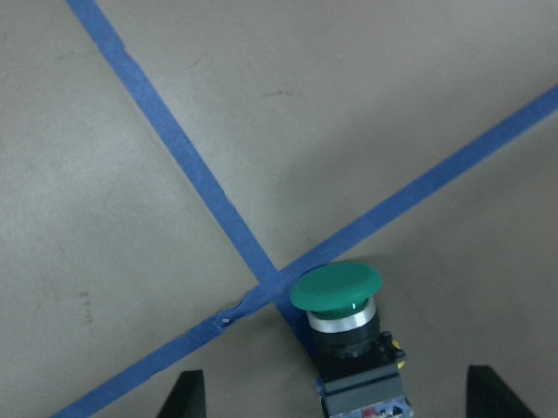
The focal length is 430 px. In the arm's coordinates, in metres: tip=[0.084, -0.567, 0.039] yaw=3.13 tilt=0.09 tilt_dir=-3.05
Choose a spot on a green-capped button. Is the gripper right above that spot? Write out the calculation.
Green-capped button: at (336, 290)
Spot straight below the gripper: (324, 356)
Error right in the picture ≈ 0.005 m
Error up in the picture ≈ 0.029 m
Picture right, in the arm's axes = (cos(yaw), sin(yaw)) = (cos(3.13), sin(3.13)) = (-1.000, 0.012)
Picture up, in the arm's axes = (-sin(yaw), cos(yaw)) = (-0.012, -1.000)
Move = error right × picture right + error up × picture up = 0.005 × (-1.000, 0.012) + 0.029 × (-0.012, -1.000) = (-0.005, -0.029) m
Goal = tip + move = (0.084, -0.567) + (-0.005, -0.029) = (0.079, -0.596) m
Distance to move = √((-0.005)² + (-0.029)²) = 0.029 m
Lined up (within 0.02 m)? 0.029 ≥ 0.02, so no
